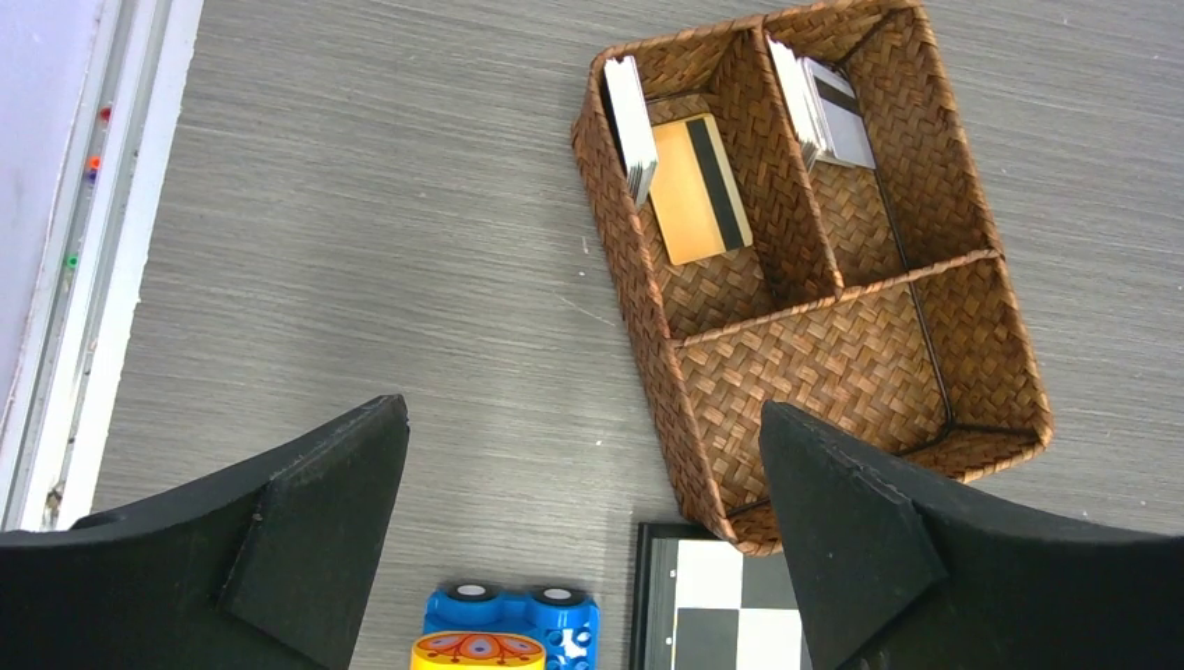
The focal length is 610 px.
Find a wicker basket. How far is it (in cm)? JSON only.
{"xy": [849, 320], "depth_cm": 38.7}
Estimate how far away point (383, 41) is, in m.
0.363
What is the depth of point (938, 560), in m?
0.074
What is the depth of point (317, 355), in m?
0.344
